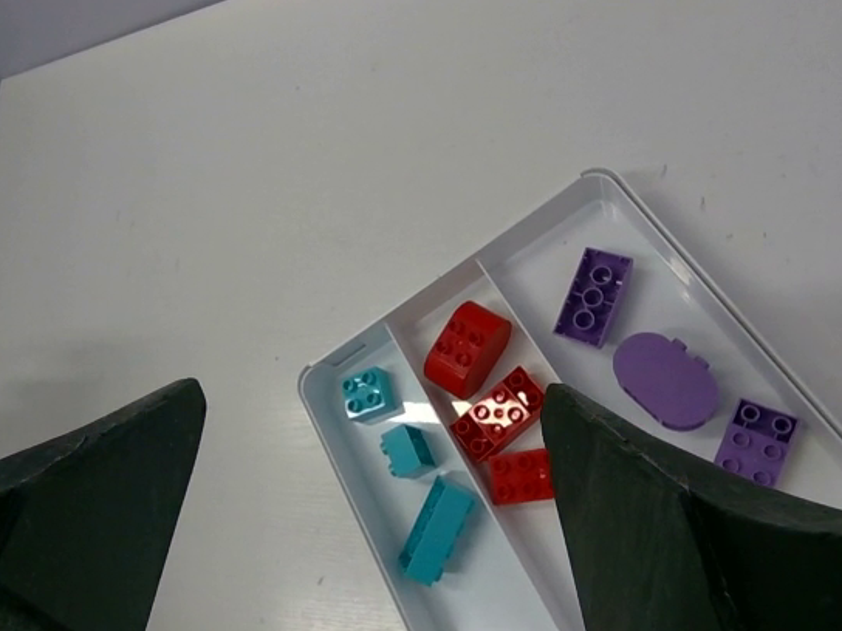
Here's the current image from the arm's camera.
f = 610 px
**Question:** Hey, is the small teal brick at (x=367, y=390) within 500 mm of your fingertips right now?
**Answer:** yes

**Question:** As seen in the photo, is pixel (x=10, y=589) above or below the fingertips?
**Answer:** below

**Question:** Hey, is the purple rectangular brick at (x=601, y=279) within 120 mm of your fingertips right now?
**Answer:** no

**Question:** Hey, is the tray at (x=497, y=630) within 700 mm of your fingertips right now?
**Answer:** yes

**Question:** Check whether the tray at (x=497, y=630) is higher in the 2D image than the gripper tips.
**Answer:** no

